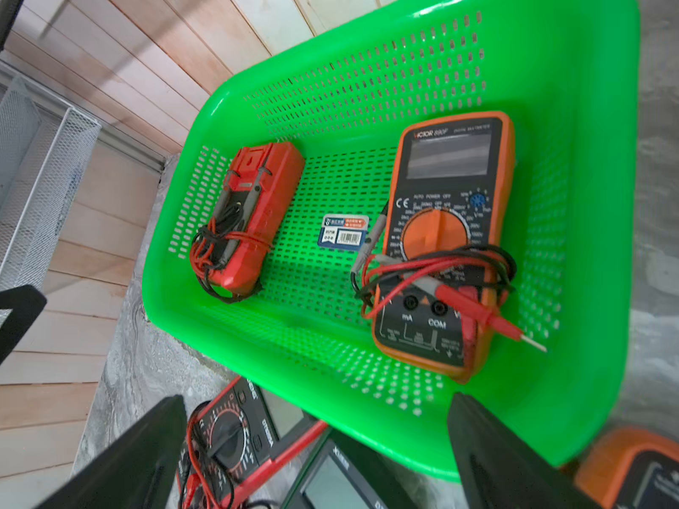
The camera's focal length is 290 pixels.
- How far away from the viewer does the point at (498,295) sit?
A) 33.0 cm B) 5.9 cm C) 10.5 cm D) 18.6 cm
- D
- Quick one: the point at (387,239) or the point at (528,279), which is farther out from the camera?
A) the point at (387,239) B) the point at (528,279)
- A
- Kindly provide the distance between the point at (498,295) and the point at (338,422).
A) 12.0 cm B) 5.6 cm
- A
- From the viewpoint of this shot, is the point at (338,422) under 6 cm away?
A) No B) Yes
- A
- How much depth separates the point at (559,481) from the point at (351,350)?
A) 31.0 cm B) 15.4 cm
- B
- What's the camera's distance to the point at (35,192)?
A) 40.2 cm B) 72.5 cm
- A
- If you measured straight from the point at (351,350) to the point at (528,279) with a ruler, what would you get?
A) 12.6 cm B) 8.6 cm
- A
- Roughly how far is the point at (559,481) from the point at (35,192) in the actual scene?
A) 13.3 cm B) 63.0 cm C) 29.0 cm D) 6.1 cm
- B
